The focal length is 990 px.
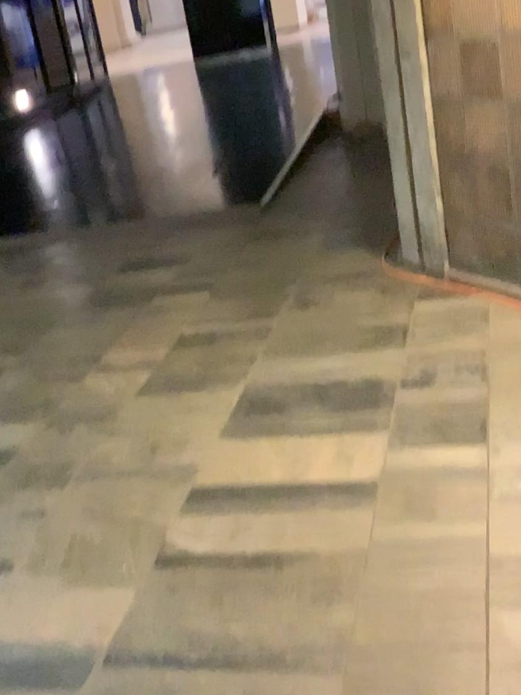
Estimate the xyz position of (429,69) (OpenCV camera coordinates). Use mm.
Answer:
(704, -1160, 4146)

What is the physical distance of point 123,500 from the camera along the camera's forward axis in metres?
3.11

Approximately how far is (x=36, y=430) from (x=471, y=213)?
2.02 metres

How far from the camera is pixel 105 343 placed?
14.9 feet

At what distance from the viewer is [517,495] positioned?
2765 millimetres

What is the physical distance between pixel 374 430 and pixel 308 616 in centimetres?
98

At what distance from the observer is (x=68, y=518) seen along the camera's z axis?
3.06 m

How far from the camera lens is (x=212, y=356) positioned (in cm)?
415

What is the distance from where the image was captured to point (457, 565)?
8.24ft

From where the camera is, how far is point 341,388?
362 cm

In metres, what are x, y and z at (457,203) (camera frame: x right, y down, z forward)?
(0.84, -0.62, 4.29)

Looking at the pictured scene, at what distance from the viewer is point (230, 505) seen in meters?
2.98

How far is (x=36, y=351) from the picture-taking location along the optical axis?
4575mm

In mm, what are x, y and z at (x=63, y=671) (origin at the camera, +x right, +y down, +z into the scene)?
(-474, 780, 2371)
